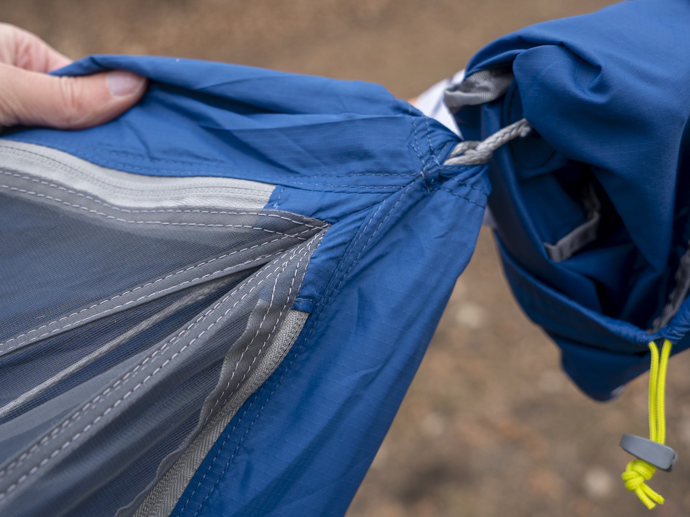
Tell me the actual length of the yellow cord loop near x=655, y=427. Use inches. A rough figure will do.
3 inches
Length of the gray cord lock near x=650, y=451? Use inches. A rough figure will do.
1 inch
How far is the yellow cord loop near x=655, y=427 from the gray cord near x=488, y=144? Use inches. A rough figure will do.
6 inches
